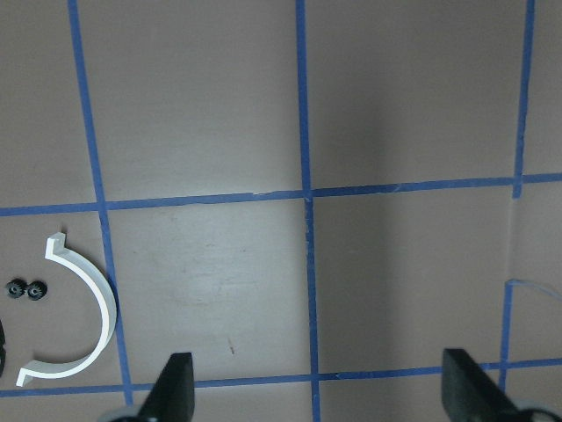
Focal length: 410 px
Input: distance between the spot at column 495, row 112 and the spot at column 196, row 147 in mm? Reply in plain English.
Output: Between the spot at column 495, row 112 and the spot at column 196, row 147, the distance is 337 mm.
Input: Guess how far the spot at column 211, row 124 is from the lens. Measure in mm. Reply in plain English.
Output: The spot at column 211, row 124 appears at a camera distance of 454 mm.
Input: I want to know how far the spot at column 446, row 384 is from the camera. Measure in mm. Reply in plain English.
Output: In this image, the depth of the spot at column 446, row 384 is roughly 141 mm.
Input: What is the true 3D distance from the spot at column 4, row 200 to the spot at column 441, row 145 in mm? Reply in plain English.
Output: A straight line from the spot at column 4, row 200 to the spot at column 441, row 145 would be 506 mm long.
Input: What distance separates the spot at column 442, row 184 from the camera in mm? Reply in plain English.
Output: Judging by eye, the spot at column 442, row 184 is 470 mm from the camera.
